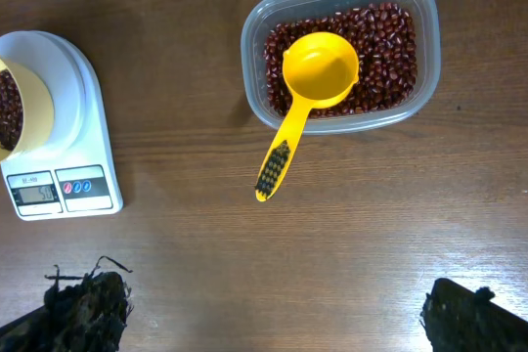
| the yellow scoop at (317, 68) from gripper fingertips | 23 centimeters. |
